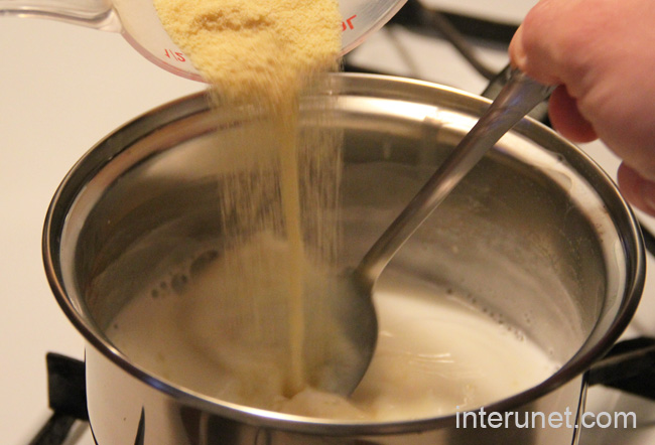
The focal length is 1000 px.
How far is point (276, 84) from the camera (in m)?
0.278
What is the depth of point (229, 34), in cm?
27.8
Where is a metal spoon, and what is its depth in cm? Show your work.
Location: (430, 199)
Edge pixels: (340, 378), (524, 76)
Size in the image = √((524 − 340)² + (378 − 76)²) = 354 px
Real size ≈ 10.7 cm
Depth = focal length × real size ÷ size in the image = 1000 × 10.7 ÷ 354 = 30.2 cm
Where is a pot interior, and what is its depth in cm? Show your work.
Location: (392, 148)
Edge pixels: (57, 196), (638, 237)
Size in the image = √((638 − 57)² + (237 − 196)²) = 582 px
Real size ≈ 18.6 cm
Depth = focal length × real size ÷ size in the image = 1000 × 18.6 ÷ 582 = 32.0 cm
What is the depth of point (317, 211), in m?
0.342
